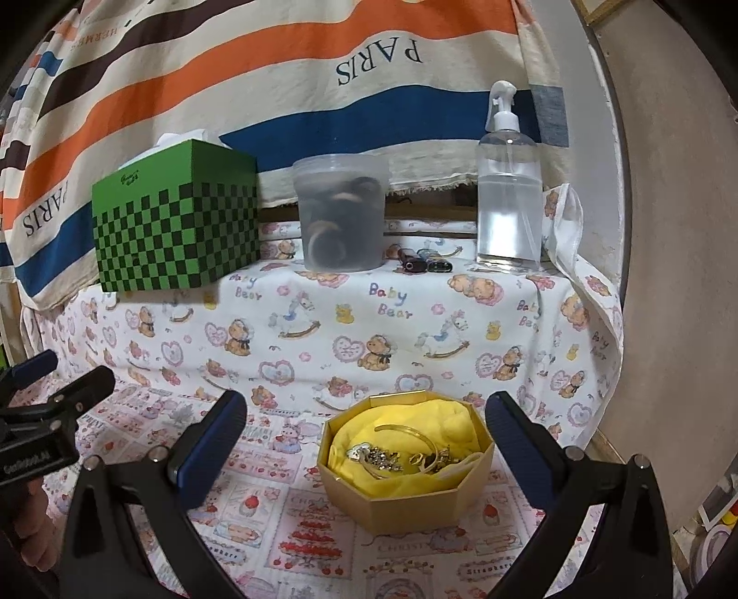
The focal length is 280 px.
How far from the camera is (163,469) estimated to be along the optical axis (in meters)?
0.05

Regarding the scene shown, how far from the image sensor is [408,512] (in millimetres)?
130

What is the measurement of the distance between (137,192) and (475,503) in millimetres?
391

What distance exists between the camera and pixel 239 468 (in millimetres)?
192

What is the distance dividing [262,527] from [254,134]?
387mm

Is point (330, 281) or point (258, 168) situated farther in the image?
point (258, 168)

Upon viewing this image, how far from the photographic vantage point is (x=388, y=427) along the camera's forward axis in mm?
218

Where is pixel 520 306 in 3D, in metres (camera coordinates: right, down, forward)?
(0.135, -0.004, 0.223)

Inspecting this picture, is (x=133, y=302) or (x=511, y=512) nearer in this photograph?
(x=511, y=512)

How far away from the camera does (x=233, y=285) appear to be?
0.24 m

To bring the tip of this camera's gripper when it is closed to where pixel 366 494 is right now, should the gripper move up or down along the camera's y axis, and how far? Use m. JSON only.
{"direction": "down", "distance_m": 0.072}

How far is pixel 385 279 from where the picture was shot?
22.9 centimetres

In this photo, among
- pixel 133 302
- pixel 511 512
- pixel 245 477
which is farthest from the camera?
pixel 133 302

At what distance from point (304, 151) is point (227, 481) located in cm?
34.2

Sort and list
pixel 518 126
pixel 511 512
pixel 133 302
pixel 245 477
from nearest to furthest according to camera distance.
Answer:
pixel 511 512 < pixel 245 477 < pixel 518 126 < pixel 133 302

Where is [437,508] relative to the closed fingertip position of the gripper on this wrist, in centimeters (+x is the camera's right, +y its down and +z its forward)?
(3.9, 7.7, 0.0)

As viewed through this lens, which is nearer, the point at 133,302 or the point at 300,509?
the point at 300,509

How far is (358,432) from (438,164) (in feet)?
0.88

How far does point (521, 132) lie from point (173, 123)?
435 millimetres

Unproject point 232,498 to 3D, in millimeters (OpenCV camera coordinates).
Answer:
(-102, 142, 161)

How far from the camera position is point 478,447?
0.580ft

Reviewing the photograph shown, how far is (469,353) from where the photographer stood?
23.6cm

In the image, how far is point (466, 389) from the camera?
0.812 feet

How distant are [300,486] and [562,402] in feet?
0.94

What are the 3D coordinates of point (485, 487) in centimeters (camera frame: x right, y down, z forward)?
(9.3, 13.9, 17.7)

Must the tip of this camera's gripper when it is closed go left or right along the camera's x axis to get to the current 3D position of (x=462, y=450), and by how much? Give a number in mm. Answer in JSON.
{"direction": "right", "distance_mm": 70}

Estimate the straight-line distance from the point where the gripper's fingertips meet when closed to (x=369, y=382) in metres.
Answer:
0.13
